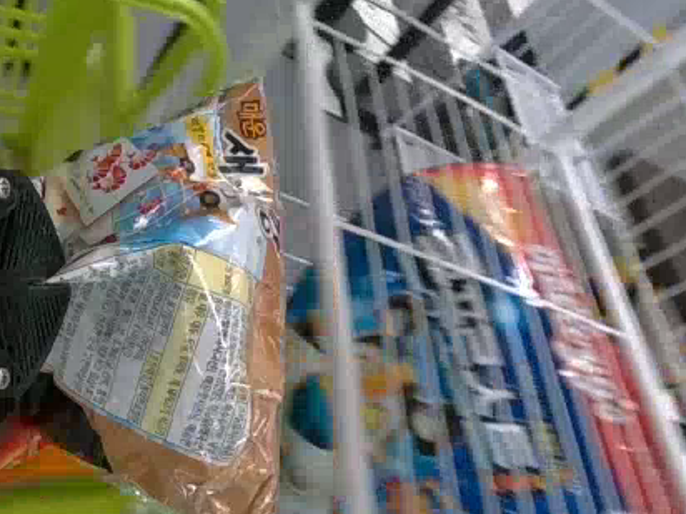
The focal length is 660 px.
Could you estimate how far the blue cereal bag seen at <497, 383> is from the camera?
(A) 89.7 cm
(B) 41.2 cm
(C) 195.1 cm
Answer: B
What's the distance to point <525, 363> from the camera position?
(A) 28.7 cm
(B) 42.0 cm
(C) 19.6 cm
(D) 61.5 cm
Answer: B
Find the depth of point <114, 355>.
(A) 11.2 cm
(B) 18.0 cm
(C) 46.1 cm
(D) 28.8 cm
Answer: B
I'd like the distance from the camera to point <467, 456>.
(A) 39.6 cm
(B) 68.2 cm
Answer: A
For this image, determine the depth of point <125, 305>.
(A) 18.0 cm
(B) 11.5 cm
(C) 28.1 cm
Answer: A
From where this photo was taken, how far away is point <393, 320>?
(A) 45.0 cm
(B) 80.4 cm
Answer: A
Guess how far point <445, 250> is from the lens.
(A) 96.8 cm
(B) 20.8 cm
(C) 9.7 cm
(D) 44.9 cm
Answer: D
